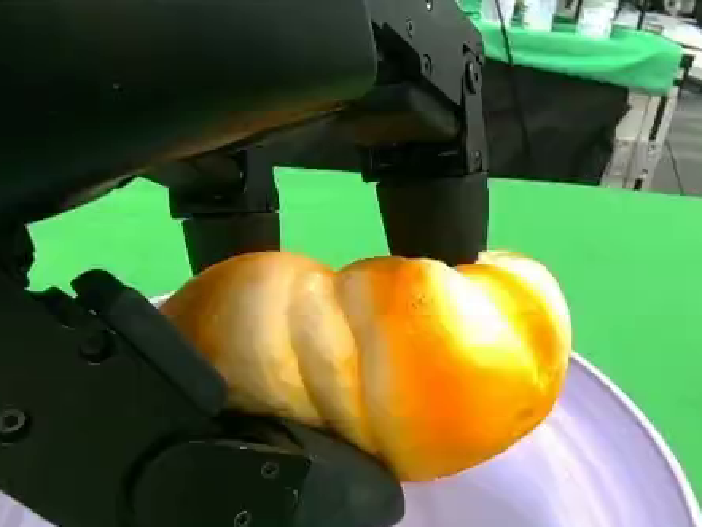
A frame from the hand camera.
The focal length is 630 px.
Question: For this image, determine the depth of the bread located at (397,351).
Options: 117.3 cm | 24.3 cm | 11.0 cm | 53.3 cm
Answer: 11.0 cm

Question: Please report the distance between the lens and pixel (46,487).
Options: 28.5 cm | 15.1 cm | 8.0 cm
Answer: 8.0 cm

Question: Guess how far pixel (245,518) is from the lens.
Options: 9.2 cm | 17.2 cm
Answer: 9.2 cm

